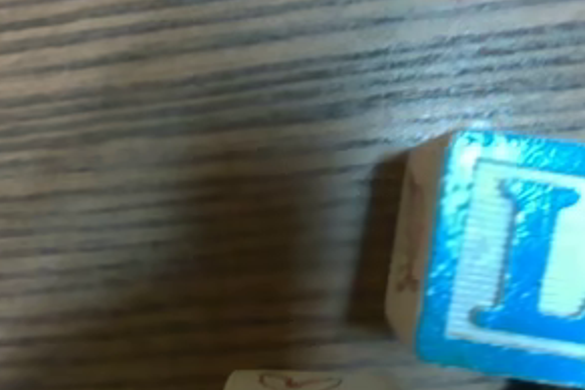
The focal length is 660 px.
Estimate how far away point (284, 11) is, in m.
0.110
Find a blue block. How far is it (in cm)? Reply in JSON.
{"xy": [543, 220], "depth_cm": 7.9}
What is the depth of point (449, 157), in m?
0.079
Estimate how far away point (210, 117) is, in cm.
11.2
